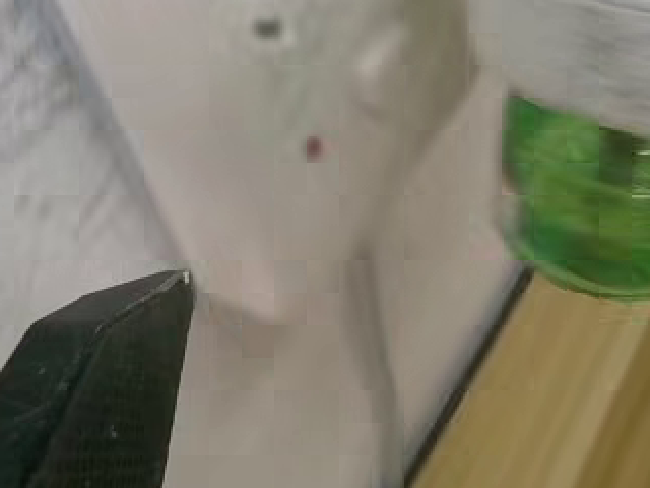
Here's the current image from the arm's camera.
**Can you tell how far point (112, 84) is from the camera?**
11.4 cm.

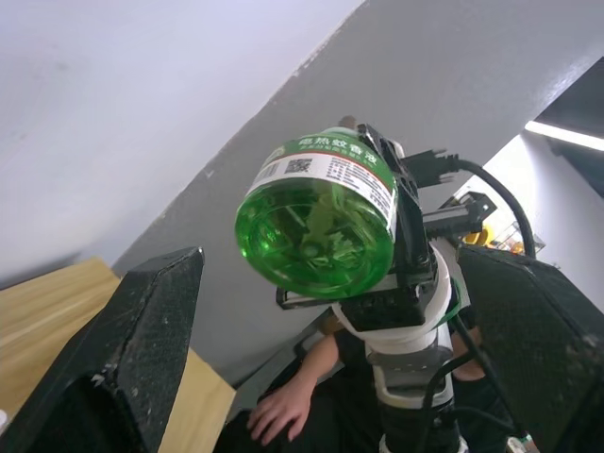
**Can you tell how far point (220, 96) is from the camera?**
48.2 cm.

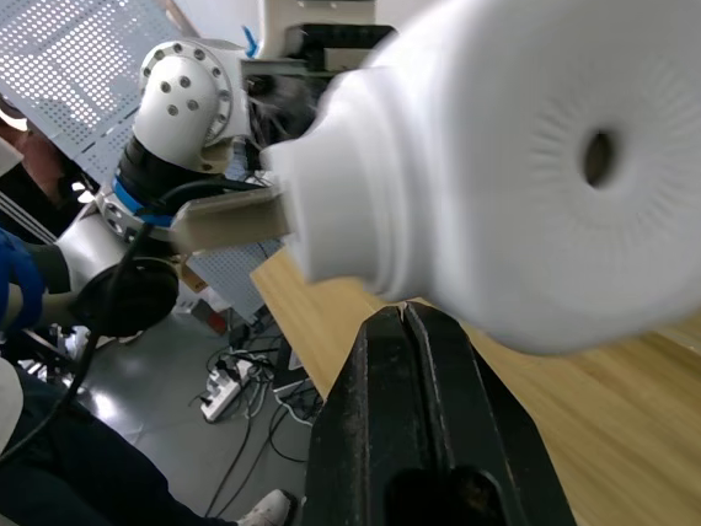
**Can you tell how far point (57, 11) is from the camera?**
111.2 cm.

